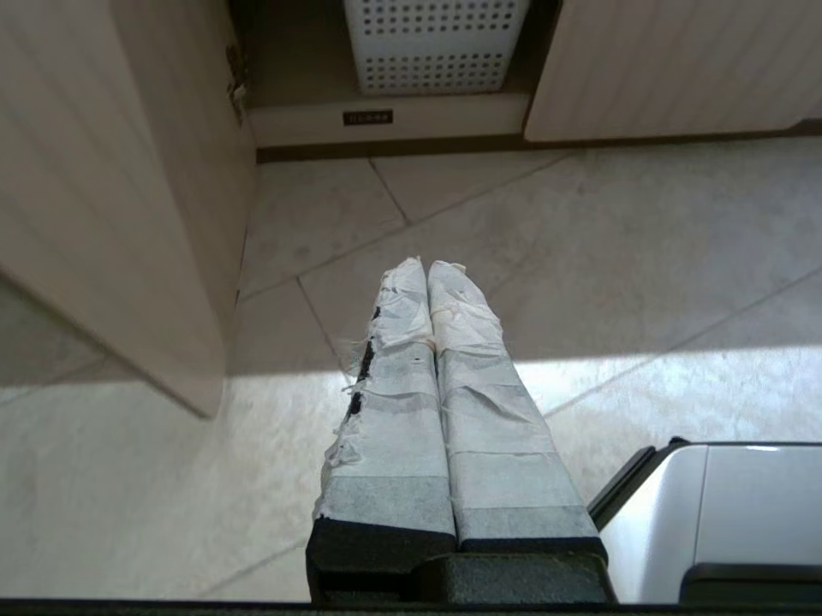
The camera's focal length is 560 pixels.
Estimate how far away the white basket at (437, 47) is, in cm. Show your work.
Actual size ≈ 21.9 cm
Edge pixels: (353, 47), (514, 47)
Size in pixels = 514 - 353 = 161 px
Distance from the camera = focal length × actual size / size in pixels = 560 × 21.9 / 161 = 76.2 cm
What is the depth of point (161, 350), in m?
0.51
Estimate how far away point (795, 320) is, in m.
0.74
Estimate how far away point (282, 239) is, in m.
0.82
